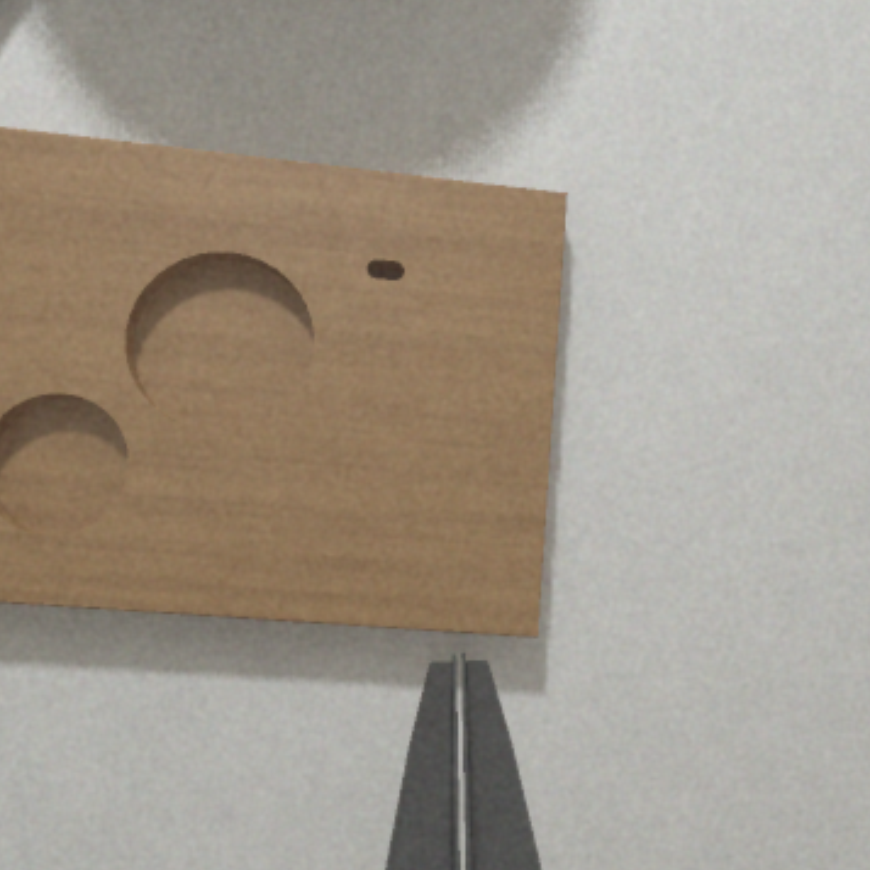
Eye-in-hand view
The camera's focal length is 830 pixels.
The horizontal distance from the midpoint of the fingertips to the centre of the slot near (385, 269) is 9 centimetres.
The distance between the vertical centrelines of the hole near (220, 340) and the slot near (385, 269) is 4 centimetres.
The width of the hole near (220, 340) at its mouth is 4 centimetres.
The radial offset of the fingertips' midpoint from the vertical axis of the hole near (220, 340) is 9 centimetres.
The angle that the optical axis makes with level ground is 83 deg.
